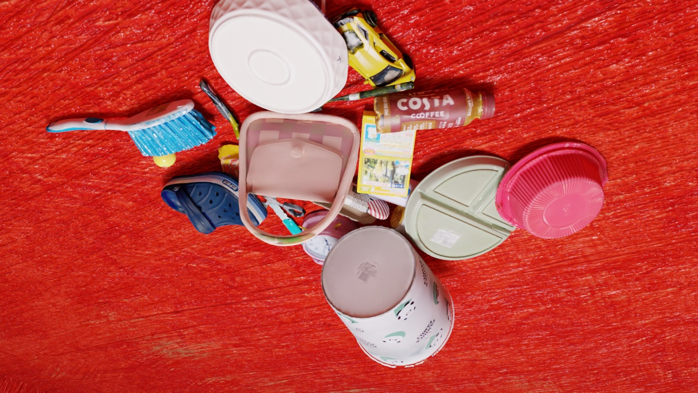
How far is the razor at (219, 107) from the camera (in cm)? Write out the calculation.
Edge pixels: (201, 80), (239, 135)
Physical size parallel to the image plane ~ 11.1 cm
Size in pixels = sqrt((239 - 201)**2 + (135 - 80)**2) = 67 px
Focal length ~ 500 px
Depth = focal length * physical size / size in pixels = 500 * 11.1 / 67 = 82.8 cm
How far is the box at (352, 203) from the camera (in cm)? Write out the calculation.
Edge pixels: (314, 202), (389, 214)
Physical size parallel to the image plane ~ 14.0 cm
Size in pixels = sqrt((389 - 314)**2 + (214 - 202)**2) = 76 px
Depth = focal length * physical size / size in pixels = 500 * 14.0 / 76 = 92.1 cm
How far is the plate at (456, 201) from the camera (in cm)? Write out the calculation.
Edge pixels: (397, 228), (515, 228)
Physical size parallel to the image plane ~ 21.2 cm
Size in pixels = 515 - 397 = 118 px
Depth = focal length * physical size / size in pixels = 500 * 21.2 / 118 = 89.8 cm
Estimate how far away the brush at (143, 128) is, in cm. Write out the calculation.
Edge pixels: (47, 131), (194, 106)
Physical size parallel to the image plane ~ 25.7 cm
Size in pixels = sqrt((194 - 47)**2 + (131 - 106)**2) = 149 px
Depth = focal length * physical size / size in pixels = 500 * 25.7 / 149 = 86.2 cm
